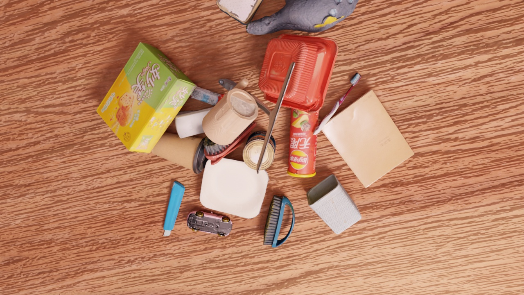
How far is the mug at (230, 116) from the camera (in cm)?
81.7
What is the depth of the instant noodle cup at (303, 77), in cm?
82.5
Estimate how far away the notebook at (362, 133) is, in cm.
91.7
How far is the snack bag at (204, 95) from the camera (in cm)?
92.7
